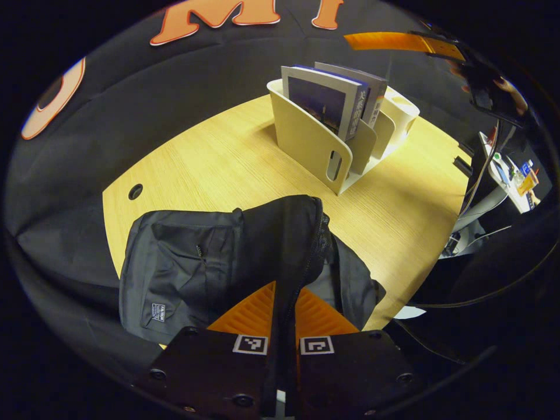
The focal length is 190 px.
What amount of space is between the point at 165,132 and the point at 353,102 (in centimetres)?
54.2

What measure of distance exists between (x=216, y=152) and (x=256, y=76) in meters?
0.36

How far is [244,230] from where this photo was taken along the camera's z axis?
0.29m

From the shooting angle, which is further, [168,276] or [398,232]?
[398,232]

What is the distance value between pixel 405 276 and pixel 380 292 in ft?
0.26

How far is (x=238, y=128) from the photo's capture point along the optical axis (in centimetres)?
50.3

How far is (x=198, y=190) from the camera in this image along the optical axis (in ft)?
1.30

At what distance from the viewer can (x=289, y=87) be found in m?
0.28

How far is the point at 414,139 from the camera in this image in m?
0.47

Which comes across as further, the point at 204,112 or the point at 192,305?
the point at 204,112

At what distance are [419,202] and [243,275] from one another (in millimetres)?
420

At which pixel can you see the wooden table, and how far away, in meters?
[213,157], 0.446 meters

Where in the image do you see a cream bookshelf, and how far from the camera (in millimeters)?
[307, 137], 325 millimeters

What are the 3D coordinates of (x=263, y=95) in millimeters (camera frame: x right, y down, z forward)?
(-63, -505, 594)

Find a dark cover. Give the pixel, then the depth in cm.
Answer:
(321, 102), 25.7 cm

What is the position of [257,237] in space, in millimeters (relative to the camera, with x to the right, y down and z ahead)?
(-34, 47, 277)

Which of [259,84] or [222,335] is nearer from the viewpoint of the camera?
[222,335]

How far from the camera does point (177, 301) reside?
0.755 ft

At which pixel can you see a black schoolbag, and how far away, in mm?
(189, 262), 260 mm

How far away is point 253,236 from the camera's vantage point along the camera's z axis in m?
0.28

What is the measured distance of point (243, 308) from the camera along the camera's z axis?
9.7cm
